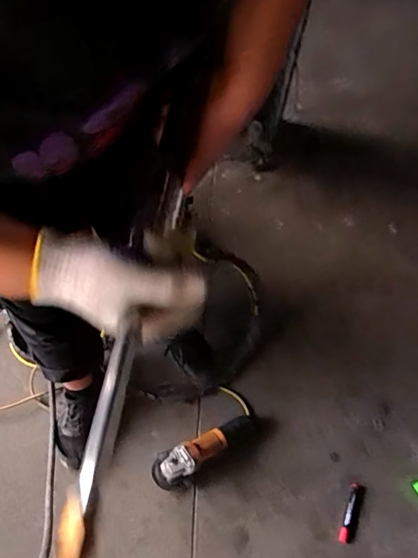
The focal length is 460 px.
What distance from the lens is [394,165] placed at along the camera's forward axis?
189.8 centimetres

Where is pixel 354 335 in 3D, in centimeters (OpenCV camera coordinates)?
(44.5, 18.7, 148.8)

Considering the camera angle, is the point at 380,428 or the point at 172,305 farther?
the point at 380,428

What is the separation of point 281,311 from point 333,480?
57.0 cm

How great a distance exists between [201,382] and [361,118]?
1.313m

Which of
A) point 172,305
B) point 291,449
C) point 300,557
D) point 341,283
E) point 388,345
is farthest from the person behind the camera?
point 341,283

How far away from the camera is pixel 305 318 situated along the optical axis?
4.987ft

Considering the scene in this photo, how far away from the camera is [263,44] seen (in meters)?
0.532

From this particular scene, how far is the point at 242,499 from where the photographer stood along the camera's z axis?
1099 mm

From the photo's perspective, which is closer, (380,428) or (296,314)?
(380,428)

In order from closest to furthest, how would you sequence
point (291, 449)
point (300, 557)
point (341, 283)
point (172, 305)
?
point (172, 305) < point (300, 557) < point (291, 449) < point (341, 283)

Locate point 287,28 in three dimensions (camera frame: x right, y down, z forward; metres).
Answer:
(0.074, -0.241, 0.539)

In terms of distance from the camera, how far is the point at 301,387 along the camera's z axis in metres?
1.305

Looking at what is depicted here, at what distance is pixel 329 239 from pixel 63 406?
1.088 meters

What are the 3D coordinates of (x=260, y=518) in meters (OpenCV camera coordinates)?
(0.134, 0.595, 1.075)

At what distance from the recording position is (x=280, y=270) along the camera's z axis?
1643 mm

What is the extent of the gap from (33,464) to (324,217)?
1300mm

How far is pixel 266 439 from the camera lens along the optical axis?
3.884 ft

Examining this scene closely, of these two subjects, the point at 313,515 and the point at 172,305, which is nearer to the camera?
the point at 172,305

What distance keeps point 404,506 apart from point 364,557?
16.6 centimetres

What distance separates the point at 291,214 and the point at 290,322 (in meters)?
0.428

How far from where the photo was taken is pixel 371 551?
1.053m

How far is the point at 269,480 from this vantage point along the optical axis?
3.689 feet
